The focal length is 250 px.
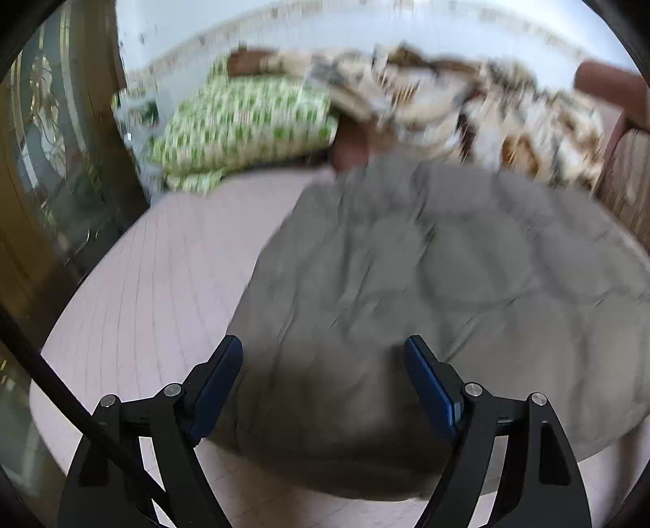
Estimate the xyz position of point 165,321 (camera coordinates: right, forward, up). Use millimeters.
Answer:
(-204, 271, -64)

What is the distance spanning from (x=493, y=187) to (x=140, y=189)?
1136 mm

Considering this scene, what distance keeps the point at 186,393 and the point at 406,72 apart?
0.729 m

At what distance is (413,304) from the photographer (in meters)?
0.141

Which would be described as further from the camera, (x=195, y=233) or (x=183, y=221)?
(x=183, y=221)

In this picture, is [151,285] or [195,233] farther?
[195,233]

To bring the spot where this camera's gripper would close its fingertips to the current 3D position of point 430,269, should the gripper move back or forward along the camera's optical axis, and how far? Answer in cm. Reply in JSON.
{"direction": "forward", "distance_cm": 2.2}

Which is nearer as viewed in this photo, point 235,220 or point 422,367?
point 422,367

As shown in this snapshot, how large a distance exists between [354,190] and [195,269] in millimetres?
263

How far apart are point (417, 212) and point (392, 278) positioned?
0.074m

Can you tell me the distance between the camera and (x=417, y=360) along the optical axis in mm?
94

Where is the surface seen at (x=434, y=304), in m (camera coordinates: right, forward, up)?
(0.065, 0.137, -0.020)

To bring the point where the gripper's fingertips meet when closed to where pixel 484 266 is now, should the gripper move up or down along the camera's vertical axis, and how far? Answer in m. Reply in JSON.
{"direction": "up", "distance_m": 0.038}

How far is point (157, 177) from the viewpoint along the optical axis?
759 mm

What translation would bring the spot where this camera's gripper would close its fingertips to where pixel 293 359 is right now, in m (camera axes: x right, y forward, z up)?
(-0.017, 0.005, -0.015)

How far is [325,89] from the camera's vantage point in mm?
429

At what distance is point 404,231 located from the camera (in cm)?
18.6

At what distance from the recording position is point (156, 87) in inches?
23.86

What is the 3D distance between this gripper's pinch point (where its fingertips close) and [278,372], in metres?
0.034

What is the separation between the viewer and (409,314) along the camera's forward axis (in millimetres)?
138

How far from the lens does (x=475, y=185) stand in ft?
0.634

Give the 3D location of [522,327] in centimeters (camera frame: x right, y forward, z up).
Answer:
(11.6, 10.9, -3.3)

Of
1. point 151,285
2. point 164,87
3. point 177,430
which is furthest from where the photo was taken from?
point 164,87

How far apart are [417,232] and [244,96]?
526 millimetres

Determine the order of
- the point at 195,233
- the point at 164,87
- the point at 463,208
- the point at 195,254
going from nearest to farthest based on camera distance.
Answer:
1. the point at 463,208
2. the point at 195,254
3. the point at 195,233
4. the point at 164,87

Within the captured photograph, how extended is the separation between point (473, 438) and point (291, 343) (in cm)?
11.3

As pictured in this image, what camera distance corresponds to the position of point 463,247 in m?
0.157
